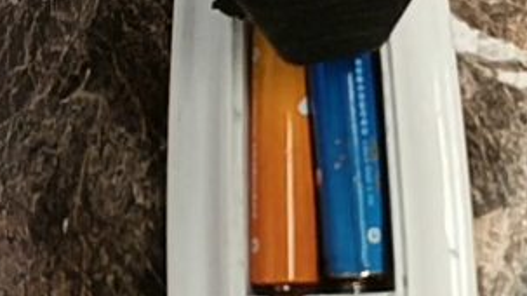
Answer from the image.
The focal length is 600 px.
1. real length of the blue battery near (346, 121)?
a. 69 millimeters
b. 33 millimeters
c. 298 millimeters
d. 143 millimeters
b. 33 millimeters
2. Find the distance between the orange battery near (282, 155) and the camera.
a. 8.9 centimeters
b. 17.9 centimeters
a. 8.9 centimeters
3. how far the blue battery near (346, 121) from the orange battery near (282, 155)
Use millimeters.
11 millimeters
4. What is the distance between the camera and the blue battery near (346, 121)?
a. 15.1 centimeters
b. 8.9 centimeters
b. 8.9 centimeters
